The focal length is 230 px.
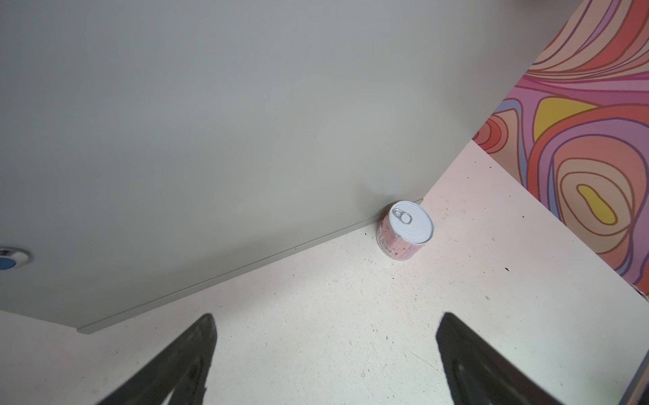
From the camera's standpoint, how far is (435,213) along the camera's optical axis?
0.463 meters

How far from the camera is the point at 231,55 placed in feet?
0.383

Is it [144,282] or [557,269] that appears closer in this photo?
[144,282]

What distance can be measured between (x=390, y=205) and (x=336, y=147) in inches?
8.89

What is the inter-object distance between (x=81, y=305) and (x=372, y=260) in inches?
14.00

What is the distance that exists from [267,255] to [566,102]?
0.699 m

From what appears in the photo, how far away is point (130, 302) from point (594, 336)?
2.259 ft

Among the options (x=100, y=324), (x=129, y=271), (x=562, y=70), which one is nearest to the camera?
(x=129, y=271)

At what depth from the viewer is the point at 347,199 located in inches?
11.95

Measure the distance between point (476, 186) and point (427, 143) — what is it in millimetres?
343

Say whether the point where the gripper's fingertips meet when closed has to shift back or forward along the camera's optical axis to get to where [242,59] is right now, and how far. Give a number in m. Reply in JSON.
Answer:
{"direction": "forward", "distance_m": 0.026}

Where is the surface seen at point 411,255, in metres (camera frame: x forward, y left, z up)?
(0.377, -0.140, -0.088)

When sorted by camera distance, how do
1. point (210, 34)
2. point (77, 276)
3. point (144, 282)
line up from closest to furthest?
1. point (210, 34)
2. point (77, 276)
3. point (144, 282)

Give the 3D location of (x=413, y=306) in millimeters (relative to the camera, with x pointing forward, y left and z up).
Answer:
(351, -135, -156)

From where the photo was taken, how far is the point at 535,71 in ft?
1.753

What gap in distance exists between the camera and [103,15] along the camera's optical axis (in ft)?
0.288

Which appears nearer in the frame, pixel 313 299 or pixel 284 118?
pixel 284 118

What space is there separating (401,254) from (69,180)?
375 mm

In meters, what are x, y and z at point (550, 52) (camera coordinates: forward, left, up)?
(0.505, -0.499, 0.307)

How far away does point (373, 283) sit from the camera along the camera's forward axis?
1.180ft

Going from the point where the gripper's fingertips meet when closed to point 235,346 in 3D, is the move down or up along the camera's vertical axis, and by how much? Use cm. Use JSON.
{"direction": "down", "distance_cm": 12.2}

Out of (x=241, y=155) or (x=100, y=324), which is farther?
(x=100, y=324)

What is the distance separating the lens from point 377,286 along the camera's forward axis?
0.359 m

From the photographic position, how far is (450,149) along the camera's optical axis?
327mm

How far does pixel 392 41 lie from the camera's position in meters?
0.152

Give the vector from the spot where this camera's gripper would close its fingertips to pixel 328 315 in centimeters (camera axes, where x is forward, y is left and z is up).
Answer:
(22.9, -0.2, -10.5)

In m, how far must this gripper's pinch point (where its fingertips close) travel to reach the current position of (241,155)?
0.126
